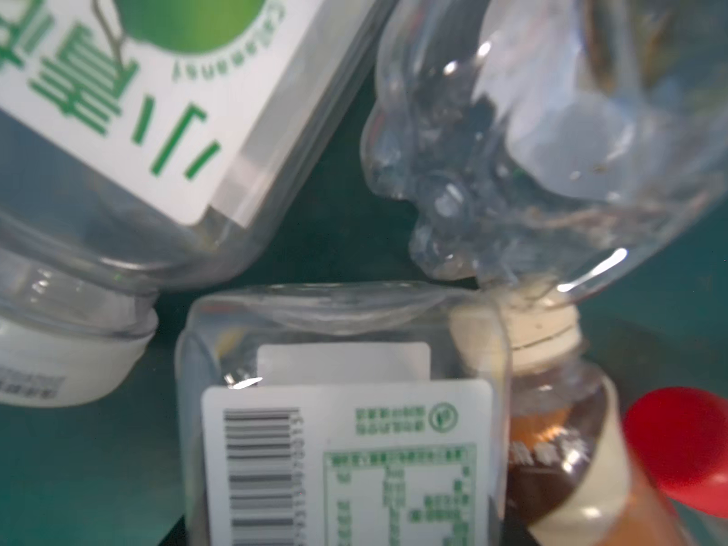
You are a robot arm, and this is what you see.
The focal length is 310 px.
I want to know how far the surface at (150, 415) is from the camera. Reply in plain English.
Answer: By my estimate, the surface at (150, 415) is 0.092 m from the camera.
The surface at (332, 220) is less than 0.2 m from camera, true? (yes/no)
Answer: yes
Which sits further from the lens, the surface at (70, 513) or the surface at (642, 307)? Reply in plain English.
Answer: Of the surface at (642, 307) and the surface at (70, 513), the camera is farther from the surface at (642, 307).
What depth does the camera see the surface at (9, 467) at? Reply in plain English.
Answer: Looking through the camera, the surface at (9, 467) is about 0.085 m away.
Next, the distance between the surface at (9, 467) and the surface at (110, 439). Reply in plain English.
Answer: The surface at (9, 467) and the surface at (110, 439) are 0.033 m apart.
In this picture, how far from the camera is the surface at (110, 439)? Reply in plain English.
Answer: The range from the camera to the surface at (110, 439) is 0.090 m.
